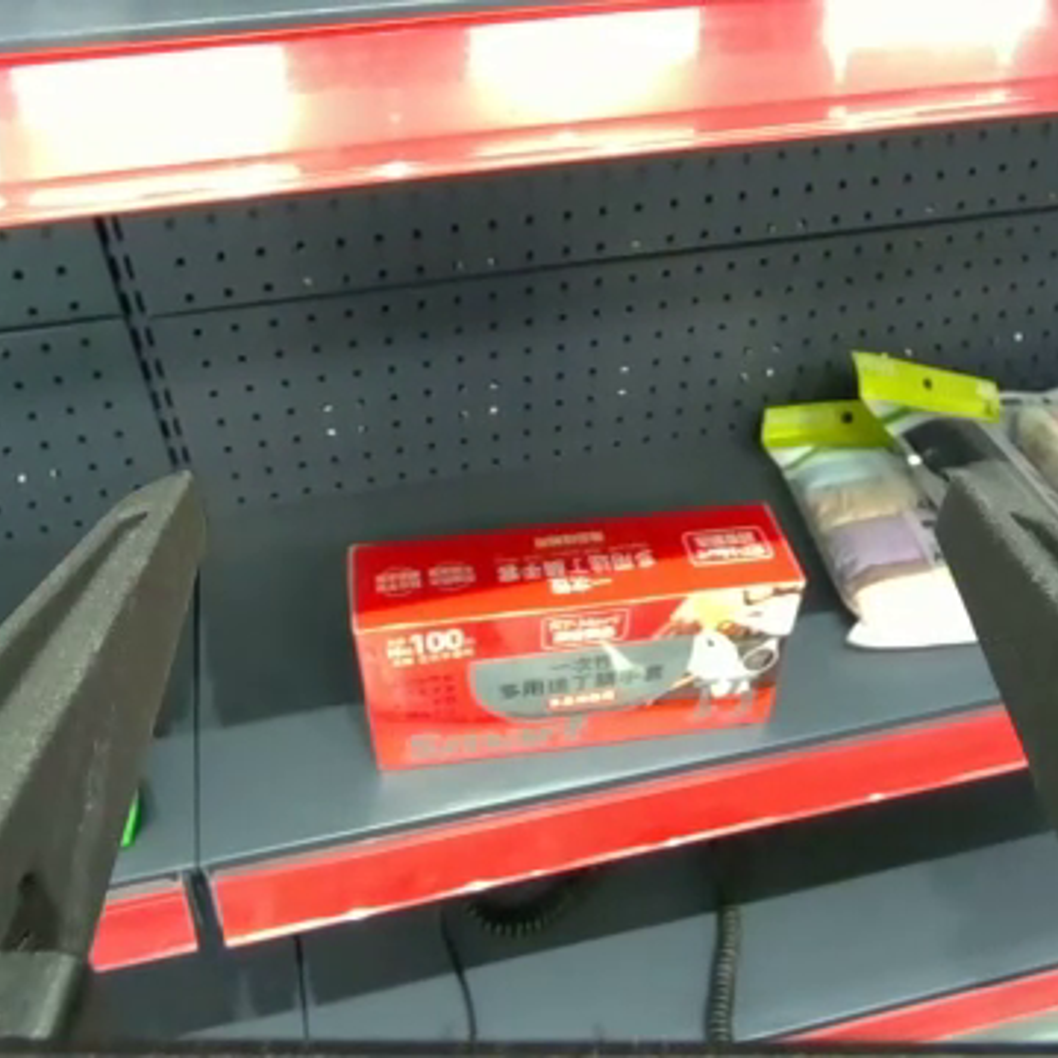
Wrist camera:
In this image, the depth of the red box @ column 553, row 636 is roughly 50.8 centimetres.
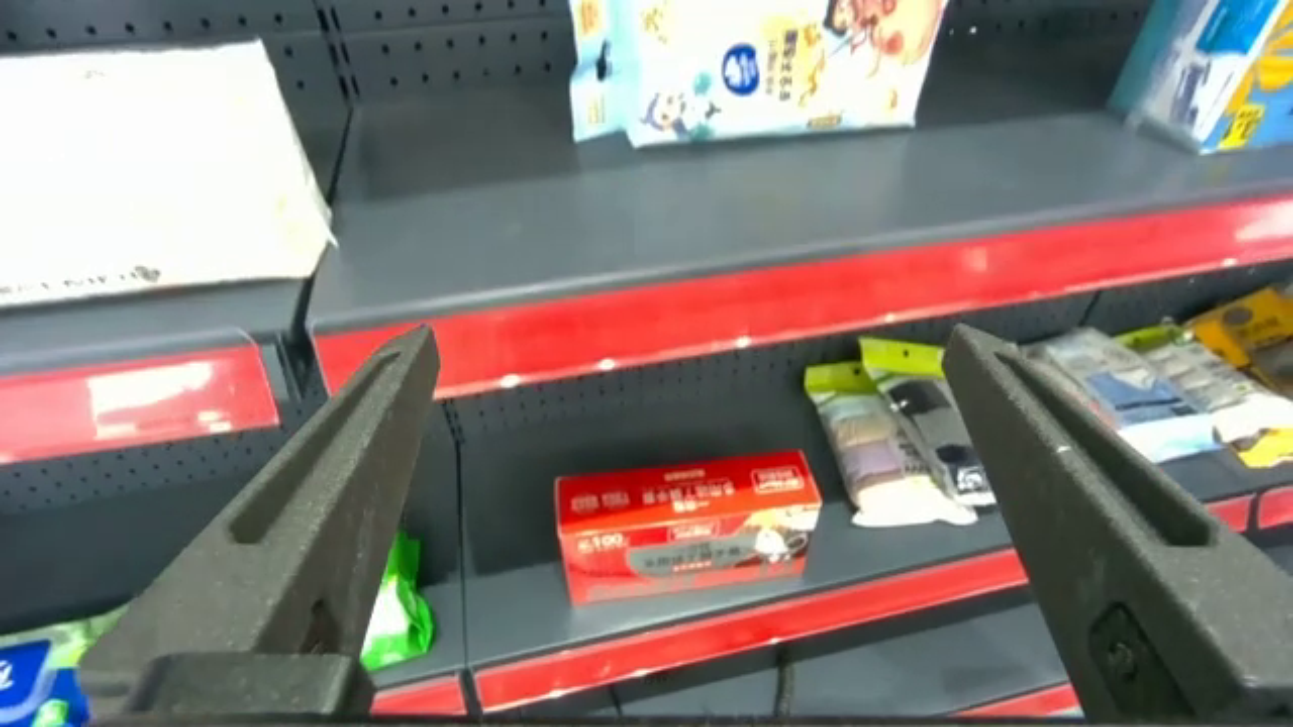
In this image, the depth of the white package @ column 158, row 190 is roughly 30.9 centimetres.
